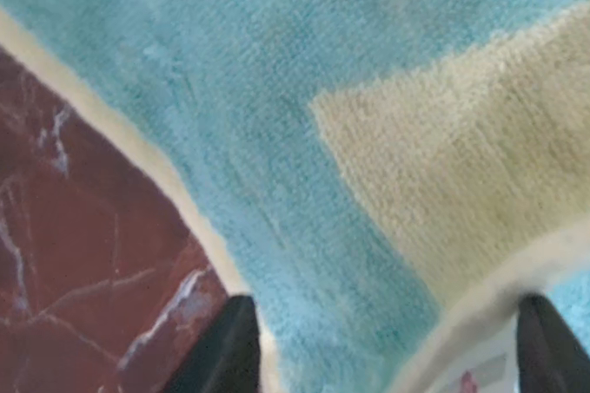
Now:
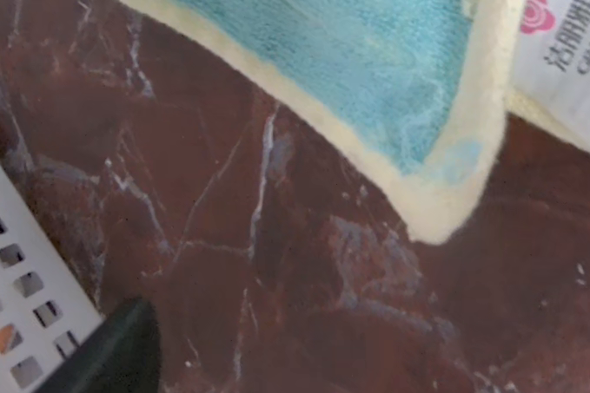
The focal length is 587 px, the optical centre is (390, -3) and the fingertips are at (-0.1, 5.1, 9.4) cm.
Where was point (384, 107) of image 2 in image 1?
[314, 351]
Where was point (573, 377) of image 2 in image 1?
out of view
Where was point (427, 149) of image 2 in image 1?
out of view
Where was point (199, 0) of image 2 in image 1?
[168, 145]
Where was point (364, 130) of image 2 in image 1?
[285, 357]
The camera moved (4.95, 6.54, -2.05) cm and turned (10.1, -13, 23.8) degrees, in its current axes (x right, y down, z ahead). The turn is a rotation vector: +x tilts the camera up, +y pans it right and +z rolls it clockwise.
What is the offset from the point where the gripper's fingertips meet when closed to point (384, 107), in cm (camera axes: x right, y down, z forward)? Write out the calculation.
Match in image 1: (314, 351)
Lens distortion: small
Corrected for the turn = (314, 351) rotated by (-10.1, 13, -23.8) degrees = (642, 492)
Parallax in y = 492 − 107 = 385 px
Pixels from centre = 492 − (-3) = 495 px
Depth = (focal length × move down − pixels from centre × move ahead) / parallax = (587 × 6.54 − 495 × (-2.05)) / 385 = (3838.98 − (-1014.75)) / 385 = 4853.73 / 385 = 12.6 cm
Right of the camera ≈ -0.1 cm
Down from the camera ≈ 2.2 cm
Offset = (right, down, depth) − fingertips = (-0.1, 2.2, 12.6) − (-0.1, 5.1, 9.4) = (0.0, -2.9, 3.2) cm
Between the fingers? no
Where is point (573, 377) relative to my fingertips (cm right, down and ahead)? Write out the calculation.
Match in image 1: out of view, so can't triangulate
Depth by eye ≈ 12.7 cm
Right of the camera ≈ 4.0 cm
Down from the camera ≈ 7.7 cm
Offset = (right, down, depth) − fingertips = (4.0, 7.7, 12.7) − (-0.1, 5.1, 9.4) = (4.1, 2.6, 3.3) cm
Between the fingers? no
